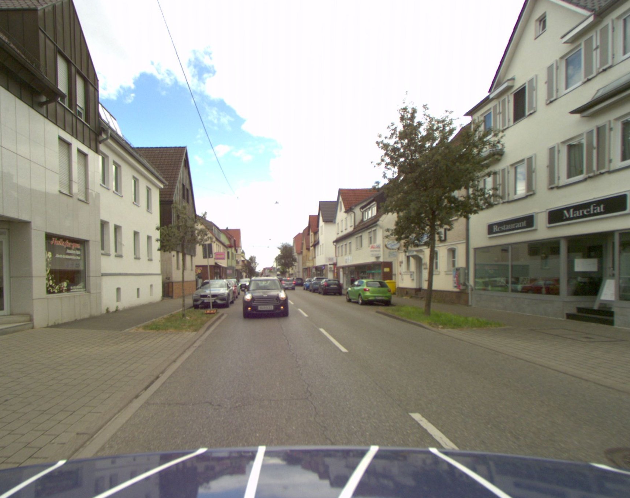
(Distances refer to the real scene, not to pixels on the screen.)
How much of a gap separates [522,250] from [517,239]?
2.97 metres

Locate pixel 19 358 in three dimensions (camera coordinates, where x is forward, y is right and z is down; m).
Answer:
(5.62, -5.92, 2.15)

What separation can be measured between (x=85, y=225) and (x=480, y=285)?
16.3m

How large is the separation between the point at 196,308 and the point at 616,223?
15679mm

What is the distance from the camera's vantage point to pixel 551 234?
489 inches

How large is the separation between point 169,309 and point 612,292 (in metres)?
16.6

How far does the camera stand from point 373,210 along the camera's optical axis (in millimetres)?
32137

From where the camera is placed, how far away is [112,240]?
13.0m

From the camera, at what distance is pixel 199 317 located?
12542 mm

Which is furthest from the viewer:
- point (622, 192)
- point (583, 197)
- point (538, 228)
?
point (538, 228)

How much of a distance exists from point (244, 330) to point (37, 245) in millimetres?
6463

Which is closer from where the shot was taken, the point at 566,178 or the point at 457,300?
the point at 566,178

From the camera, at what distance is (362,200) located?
4038 cm

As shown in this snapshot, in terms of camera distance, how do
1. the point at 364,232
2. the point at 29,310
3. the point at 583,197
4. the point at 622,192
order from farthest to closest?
the point at 364,232, the point at 583,197, the point at 622,192, the point at 29,310

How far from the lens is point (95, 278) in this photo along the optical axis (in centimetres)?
1127

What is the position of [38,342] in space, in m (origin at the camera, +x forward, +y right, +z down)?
(6.97, -6.75, 2.25)

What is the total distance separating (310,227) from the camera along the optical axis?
67.4 meters

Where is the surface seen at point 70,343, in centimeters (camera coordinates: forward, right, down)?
(711, -601, 228)

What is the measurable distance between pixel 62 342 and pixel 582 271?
49.4 ft

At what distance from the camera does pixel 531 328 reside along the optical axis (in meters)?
10.7

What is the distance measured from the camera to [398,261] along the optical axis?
79.8 feet

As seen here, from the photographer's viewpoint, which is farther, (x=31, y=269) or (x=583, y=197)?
(x=583, y=197)

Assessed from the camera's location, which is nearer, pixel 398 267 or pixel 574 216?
pixel 574 216
